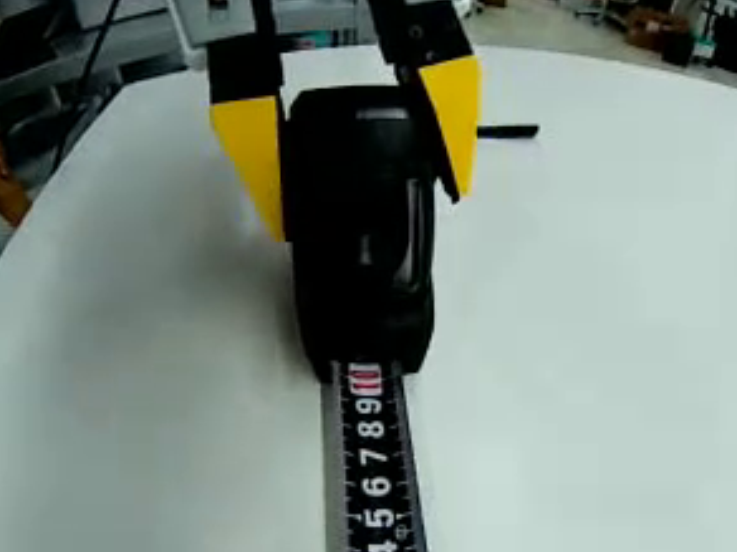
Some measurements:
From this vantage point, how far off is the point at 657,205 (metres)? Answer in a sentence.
From the viewpoint of this photo, the point at 657,205 is 0.283 m away.
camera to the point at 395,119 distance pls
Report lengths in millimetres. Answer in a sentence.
The distance between the lens and the point at 395,119 is 158 mm.
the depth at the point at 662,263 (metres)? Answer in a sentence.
The z-distance from the camera to the point at 662,263 is 0.238 m.
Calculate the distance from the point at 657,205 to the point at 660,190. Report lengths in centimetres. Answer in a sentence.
The real-world distance between the point at 657,205 and the point at 660,190 is approximately 2.3 cm.
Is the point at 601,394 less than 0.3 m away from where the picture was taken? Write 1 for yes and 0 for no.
1
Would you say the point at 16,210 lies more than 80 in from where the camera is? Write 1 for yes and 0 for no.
0
